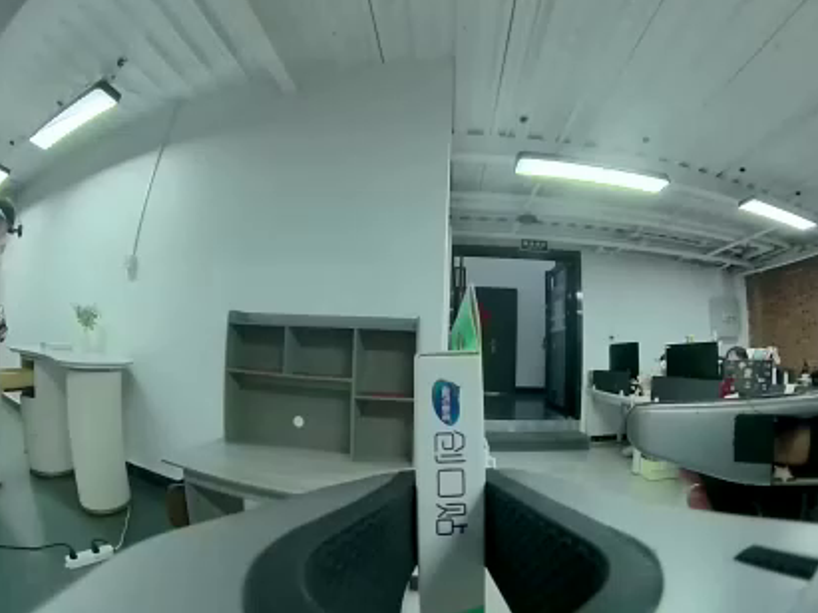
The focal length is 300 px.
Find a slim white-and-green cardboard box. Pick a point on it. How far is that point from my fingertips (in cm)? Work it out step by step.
Where the fingertips would meet: at (461, 465), depth ≈ 11.0 cm
Slim white-and-green cardboard box: at (450, 502), depth ≈ 9.2 cm
Ahead = object depth − fingertip depth = 9.2 − 11.0 = -1.8 cm
Right of the fingertips ≈ -0.5 cm
Down from the fingertips ≈ 0.5 cm
Straight-line distance = √(ahead² + right² + down²) = √((-1.8)² + (-0.5)² + 0.5²) = 1.9 cm
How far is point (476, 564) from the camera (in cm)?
8.7
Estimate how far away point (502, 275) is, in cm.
466.1
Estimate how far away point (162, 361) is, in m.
1.27
